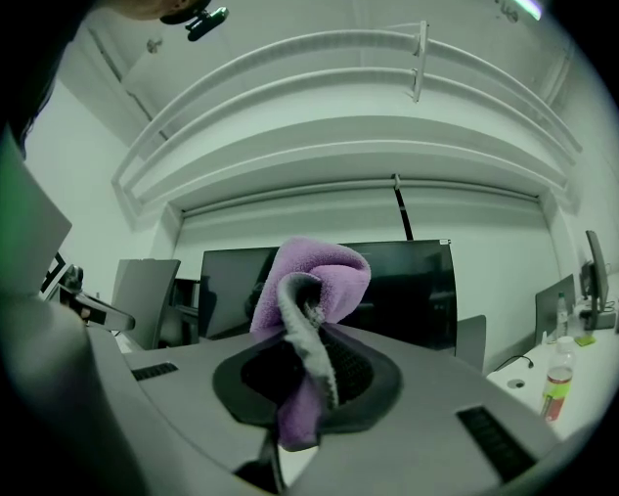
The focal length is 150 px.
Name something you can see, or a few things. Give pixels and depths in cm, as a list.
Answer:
- cloth (314, 287): 10.9 cm
- monitor (417, 291): 25.2 cm

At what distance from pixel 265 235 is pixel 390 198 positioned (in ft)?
2.643

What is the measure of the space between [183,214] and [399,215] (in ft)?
5.905

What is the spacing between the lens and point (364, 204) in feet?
2.736

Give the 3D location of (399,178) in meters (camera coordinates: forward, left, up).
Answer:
(0.803, -0.566, 0.441)

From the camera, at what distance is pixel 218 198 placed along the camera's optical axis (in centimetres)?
104.9

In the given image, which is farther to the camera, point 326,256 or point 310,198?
point 310,198

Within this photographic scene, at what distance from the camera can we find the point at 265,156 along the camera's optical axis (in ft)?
2.964

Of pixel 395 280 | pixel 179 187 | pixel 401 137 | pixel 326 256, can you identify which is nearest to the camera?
pixel 326 256

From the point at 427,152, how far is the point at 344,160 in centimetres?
48.9

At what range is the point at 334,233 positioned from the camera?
811 mm

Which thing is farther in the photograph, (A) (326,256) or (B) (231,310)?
(B) (231,310)

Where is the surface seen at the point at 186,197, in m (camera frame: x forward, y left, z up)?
(1.002, 1.029, 0.427)

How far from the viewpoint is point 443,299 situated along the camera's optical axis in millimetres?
233

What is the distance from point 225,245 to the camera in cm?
95.5

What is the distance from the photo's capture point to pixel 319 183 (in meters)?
0.911

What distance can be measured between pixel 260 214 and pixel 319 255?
3.112 feet

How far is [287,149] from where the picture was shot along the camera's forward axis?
2.864 feet
